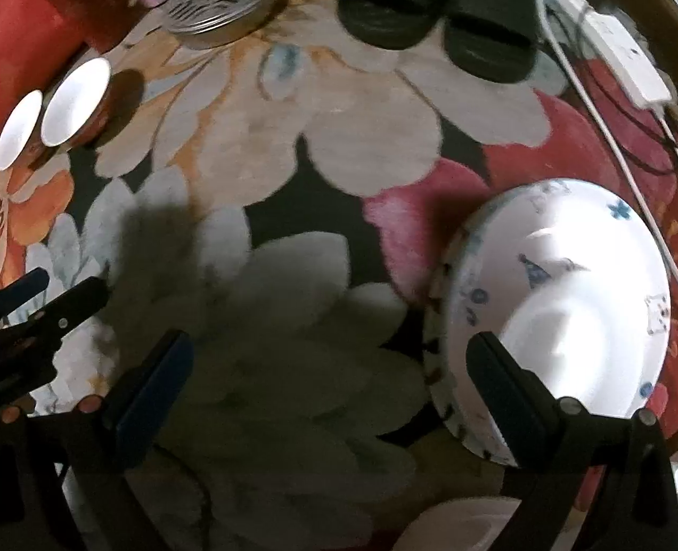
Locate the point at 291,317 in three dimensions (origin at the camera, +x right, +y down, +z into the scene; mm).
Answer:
(-33, 30, 228)

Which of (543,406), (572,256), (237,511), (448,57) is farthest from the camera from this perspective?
(448,57)

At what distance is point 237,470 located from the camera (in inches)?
8.61

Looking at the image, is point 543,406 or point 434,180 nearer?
point 543,406

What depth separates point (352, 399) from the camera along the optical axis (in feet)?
0.717

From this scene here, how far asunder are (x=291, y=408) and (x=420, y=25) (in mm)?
335

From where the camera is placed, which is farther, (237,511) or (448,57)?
(448,57)

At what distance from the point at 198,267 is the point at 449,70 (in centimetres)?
27.2

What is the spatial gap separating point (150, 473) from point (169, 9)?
47.5 centimetres

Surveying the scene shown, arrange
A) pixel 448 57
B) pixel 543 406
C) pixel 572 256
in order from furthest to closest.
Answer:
pixel 448 57, pixel 572 256, pixel 543 406

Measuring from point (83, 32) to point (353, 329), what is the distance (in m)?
0.483

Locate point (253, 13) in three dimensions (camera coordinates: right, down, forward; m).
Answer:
(-0.081, -0.254, 0.235)

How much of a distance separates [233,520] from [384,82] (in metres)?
0.398

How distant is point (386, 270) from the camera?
8.88 inches

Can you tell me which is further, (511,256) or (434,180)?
(434,180)

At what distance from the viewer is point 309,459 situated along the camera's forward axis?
216 millimetres

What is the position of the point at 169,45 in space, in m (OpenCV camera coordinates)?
(-0.194, -0.261, 0.269)

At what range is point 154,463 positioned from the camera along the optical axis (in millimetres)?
224

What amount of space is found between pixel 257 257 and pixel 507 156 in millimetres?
212

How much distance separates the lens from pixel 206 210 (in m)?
0.241

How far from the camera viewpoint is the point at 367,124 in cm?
23.8

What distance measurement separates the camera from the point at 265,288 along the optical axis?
0.231m

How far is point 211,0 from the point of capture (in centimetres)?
23.0
